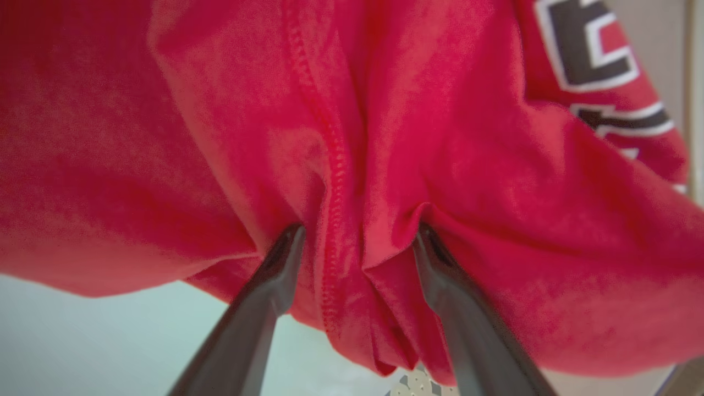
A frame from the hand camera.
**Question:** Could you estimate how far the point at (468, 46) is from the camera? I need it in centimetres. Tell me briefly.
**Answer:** From where the picture was taken, the point at (468, 46) is about 7.5 centimetres away.

